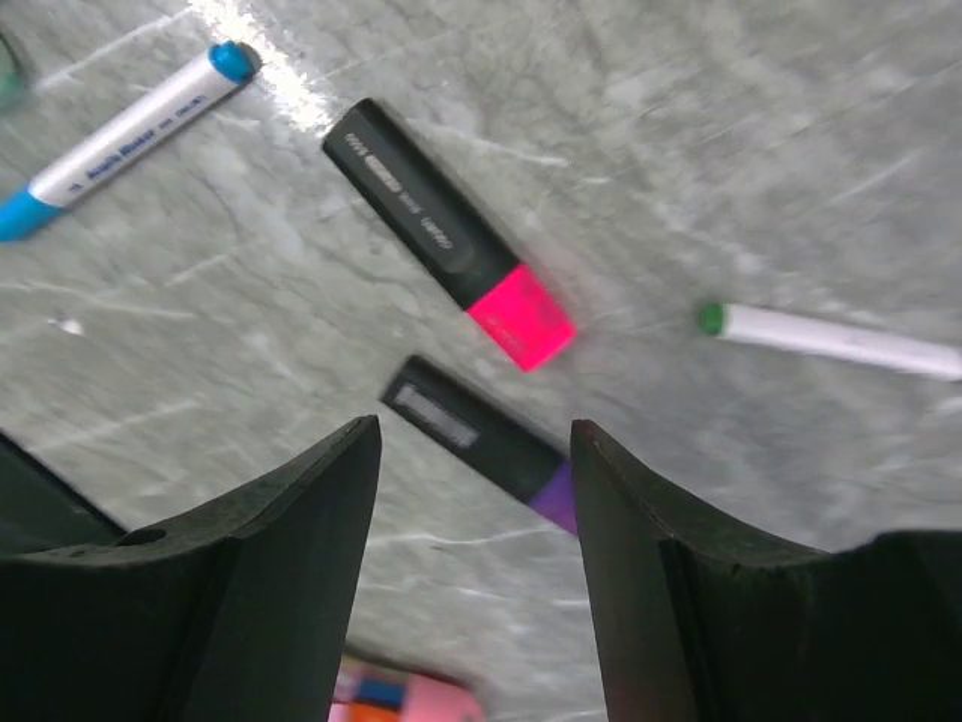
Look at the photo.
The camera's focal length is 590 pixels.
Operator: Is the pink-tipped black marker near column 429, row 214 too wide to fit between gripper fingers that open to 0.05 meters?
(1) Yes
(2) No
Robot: 2
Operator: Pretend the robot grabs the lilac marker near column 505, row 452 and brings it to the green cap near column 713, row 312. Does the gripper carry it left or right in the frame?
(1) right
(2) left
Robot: 1
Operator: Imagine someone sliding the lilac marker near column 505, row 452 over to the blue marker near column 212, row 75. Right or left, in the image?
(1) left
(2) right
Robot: 1
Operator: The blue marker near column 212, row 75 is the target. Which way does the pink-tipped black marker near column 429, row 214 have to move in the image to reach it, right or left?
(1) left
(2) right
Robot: 1
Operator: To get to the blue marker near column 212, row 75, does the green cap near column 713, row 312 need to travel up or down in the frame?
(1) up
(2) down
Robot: 1
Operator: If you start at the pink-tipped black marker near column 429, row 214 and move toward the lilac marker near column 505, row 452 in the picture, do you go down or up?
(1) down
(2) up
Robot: 1
